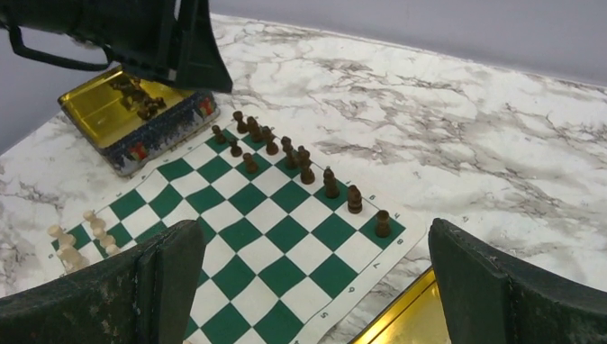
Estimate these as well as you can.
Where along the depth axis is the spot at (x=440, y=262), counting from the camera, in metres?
0.130 metres
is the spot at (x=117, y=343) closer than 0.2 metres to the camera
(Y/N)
Y
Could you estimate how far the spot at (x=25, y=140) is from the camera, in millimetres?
629 millimetres
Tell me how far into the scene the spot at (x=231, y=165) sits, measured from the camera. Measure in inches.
20.5 inches
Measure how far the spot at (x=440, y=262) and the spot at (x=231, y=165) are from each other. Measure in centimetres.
41.7 centimetres
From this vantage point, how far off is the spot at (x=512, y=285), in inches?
3.2 inches
